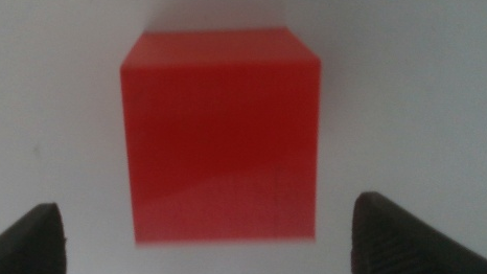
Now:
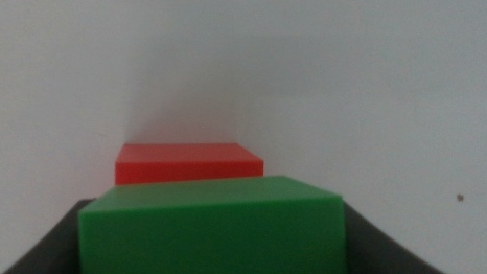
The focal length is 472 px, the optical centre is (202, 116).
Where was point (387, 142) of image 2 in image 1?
out of view
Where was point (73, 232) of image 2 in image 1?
on the gripper
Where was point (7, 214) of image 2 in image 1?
out of view
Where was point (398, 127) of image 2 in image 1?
out of view
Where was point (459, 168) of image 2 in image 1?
out of view
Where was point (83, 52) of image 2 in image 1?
out of view
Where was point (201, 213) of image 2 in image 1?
moved
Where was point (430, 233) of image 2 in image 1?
out of view
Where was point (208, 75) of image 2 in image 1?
out of view
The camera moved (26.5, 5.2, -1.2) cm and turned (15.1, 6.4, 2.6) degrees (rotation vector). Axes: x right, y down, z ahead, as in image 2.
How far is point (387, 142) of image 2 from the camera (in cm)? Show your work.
Same point in image 1: out of view, so can't triangulate
Estimated depth ~ 21.4 cm
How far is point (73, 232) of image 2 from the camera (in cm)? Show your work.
Same point in image 1: it moves with the camera, so can't triangulate
Estimated depth ~ 9.7 cm
